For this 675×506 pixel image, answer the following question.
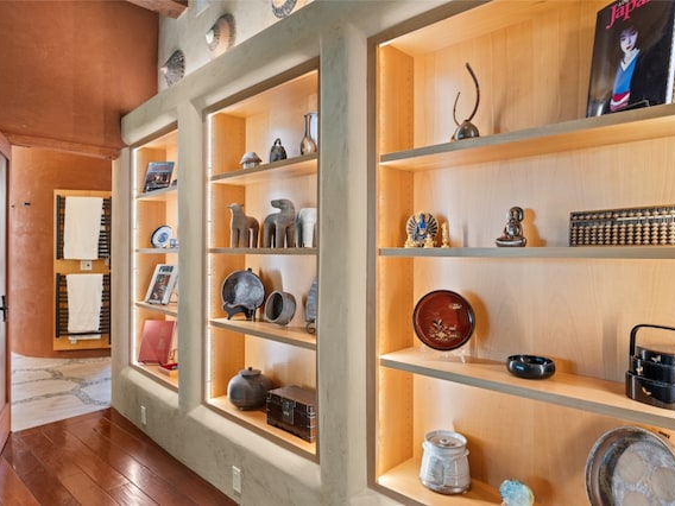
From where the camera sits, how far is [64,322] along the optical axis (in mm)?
5834

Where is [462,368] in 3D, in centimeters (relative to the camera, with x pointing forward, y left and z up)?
(169, -47, -44)

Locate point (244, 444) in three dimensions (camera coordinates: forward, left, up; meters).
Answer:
(2.34, 0.49, -1.00)

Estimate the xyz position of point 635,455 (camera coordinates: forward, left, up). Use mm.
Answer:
(1359, -907, -617)

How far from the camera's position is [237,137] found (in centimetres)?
293

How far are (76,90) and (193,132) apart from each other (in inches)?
56.0

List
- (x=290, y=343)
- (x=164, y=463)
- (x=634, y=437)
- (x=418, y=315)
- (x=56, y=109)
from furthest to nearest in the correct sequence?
1. (x=56, y=109)
2. (x=164, y=463)
3. (x=290, y=343)
4. (x=418, y=315)
5. (x=634, y=437)

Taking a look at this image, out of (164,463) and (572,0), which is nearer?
(572,0)

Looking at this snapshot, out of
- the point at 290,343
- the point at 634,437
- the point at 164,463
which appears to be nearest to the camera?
the point at 634,437

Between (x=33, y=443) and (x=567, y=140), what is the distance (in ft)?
12.3

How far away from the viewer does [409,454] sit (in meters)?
2.01

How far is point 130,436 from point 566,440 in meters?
2.91

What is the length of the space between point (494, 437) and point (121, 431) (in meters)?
2.77

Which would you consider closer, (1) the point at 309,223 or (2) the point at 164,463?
(1) the point at 309,223

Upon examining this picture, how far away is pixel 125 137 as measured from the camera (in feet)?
12.0

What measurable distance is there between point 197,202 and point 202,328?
2.57 ft

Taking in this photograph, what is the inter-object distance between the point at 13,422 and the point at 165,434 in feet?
5.01

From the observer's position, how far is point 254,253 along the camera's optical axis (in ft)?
8.01

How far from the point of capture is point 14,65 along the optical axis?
10.7ft

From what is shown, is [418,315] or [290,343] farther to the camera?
[290,343]

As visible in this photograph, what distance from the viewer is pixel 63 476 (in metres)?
2.68

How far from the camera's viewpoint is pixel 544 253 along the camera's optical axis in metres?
1.41

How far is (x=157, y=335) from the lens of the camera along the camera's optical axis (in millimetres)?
3566
